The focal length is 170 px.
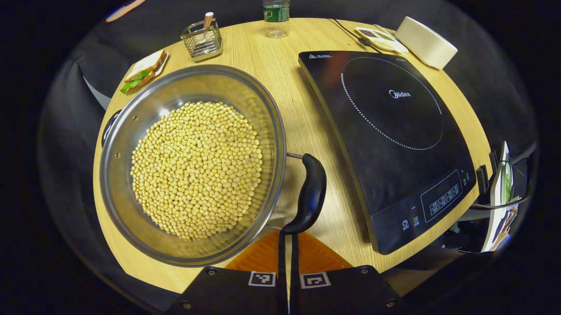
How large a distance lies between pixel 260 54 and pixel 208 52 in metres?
0.116

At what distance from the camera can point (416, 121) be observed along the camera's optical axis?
0.169 meters

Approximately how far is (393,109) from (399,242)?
0.189 m

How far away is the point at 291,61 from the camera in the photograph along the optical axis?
271 mm

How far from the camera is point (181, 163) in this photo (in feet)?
0.617

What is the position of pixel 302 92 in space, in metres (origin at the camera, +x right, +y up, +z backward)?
(0.034, 0.117, -0.242)

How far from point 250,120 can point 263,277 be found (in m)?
0.187

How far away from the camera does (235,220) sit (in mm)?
170

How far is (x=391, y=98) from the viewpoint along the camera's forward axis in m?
0.180

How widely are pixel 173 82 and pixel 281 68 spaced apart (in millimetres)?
188

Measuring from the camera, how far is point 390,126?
16.7 cm

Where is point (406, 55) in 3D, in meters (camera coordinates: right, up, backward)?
(0.379, 0.350, -0.297)

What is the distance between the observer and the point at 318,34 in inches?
12.55

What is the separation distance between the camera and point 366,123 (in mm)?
169

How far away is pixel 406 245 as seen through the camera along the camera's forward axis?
6.31 inches

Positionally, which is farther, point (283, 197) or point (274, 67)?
point (274, 67)

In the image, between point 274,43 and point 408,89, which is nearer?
point 408,89

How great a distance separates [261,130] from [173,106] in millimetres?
149

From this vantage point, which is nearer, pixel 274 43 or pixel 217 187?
pixel 217 187

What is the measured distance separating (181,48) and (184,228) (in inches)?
20.00

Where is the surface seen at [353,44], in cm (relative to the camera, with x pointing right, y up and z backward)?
(18.8, 33.3, -30.4)
